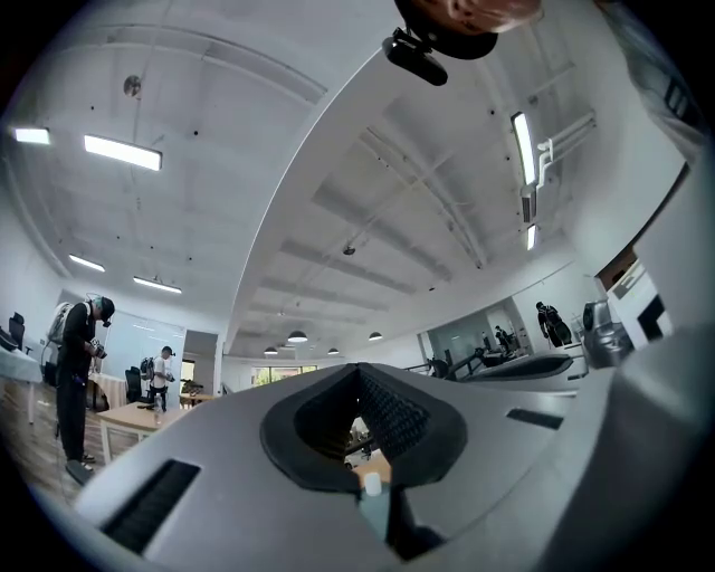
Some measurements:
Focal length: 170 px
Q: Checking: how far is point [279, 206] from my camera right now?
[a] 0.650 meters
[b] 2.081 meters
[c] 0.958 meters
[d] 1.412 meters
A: c
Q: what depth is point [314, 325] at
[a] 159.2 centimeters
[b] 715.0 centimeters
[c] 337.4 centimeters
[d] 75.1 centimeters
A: b
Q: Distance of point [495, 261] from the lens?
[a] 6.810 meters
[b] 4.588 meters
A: b
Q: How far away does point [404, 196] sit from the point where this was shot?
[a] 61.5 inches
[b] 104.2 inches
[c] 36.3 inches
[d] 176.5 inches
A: b
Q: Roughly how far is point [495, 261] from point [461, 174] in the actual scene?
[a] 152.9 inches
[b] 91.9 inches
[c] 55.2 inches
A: a
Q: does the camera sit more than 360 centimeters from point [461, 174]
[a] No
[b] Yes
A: a
